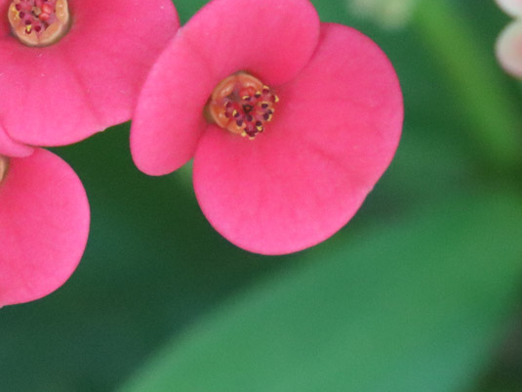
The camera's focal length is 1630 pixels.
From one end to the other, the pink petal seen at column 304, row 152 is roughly 14 mm.
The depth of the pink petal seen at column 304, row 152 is 98 mm.
